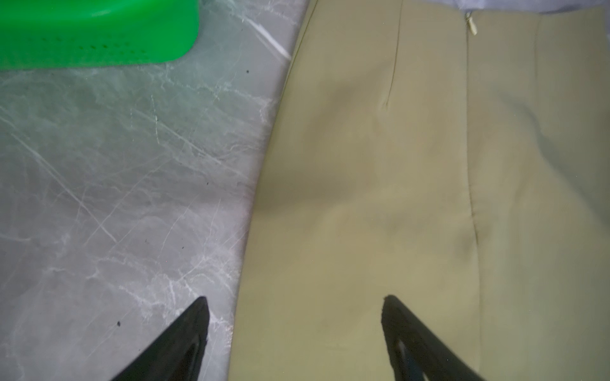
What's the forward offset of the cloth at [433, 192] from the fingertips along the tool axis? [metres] Roughly 0.123 metres ahead of the tips.
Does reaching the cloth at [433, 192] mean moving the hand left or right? Should be right.
